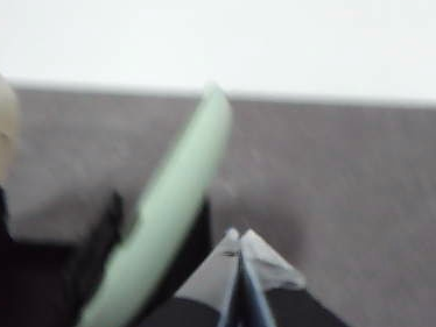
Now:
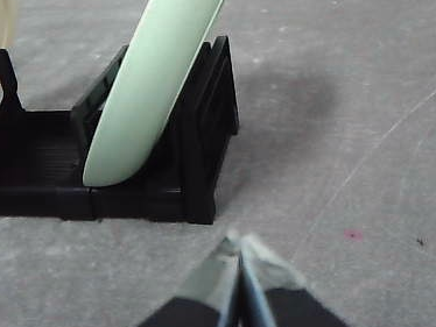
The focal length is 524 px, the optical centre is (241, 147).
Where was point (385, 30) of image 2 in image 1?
[349, 166]
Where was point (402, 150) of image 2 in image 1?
[359, 305]
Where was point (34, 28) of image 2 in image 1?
[22, 132]
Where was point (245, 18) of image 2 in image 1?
hidden
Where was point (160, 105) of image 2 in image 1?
[147, 286]
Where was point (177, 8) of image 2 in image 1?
[170, 209]
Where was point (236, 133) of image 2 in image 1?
hidden
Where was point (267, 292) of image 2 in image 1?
on the gripper
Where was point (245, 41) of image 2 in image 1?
[222, 165]
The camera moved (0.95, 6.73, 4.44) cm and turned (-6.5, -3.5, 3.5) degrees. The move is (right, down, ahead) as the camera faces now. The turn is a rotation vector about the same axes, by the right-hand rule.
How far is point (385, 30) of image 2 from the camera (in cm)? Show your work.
Match in image 1: (349, 166)
Lens distortion: small
Corrected for the turn = (349, 166) rotated by (6.5, 3.5, -3.5) degrees = (382, 99)
Parallax in y = 99 − 30 = 69 px
Pixels from centre = 99 − 147 = -48 px
Depth = (focal length × move down − pixels from centre × move ahead) ÷ parallax = (524 × 6.73 − (-48) × 4.44) ÷ 69 = (3526.52 − (-213.12)) ÷ 69 = 3739.64 ÷ 69 = 54.2 cm
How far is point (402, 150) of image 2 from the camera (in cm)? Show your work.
Match in image 1: (359, 305)
Lens distortion: small
Corrected for the turn = (359, 305) rotated by (6.5, 3.5, -3.5) degrees = (397, 236)
Parallax in y = 236 − 150 = 86 px
Pixels from centre = 236 − 147 = 89 px
Depth = (focal length × move down − pixels from centre × move ahead) ÷ parallax = (524 × 6.73 − 89 × 4.44) ÷ 86 = (3526.52 − 395.16) ÷ 86 = 3131.36 ÷ 86 = 36.4 cm
